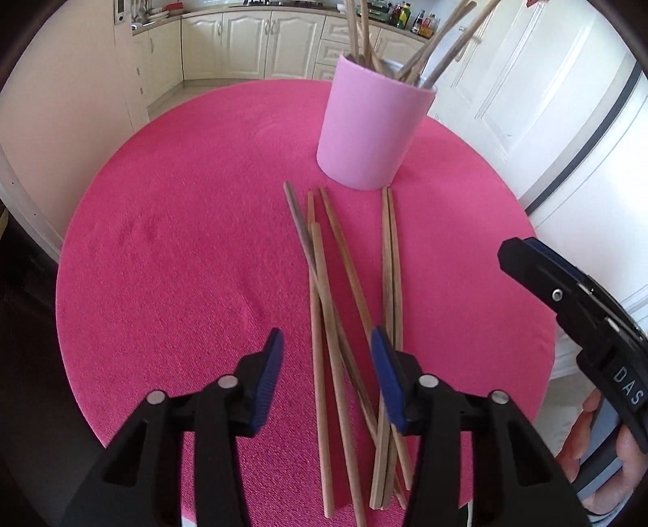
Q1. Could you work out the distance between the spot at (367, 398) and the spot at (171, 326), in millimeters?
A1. around 133 mm

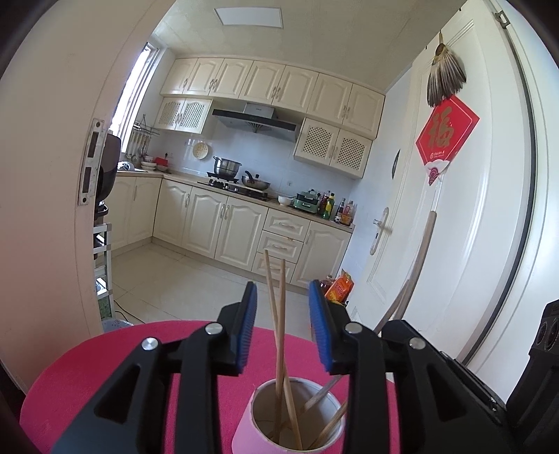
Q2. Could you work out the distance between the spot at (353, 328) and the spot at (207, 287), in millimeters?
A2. around 1847 mm

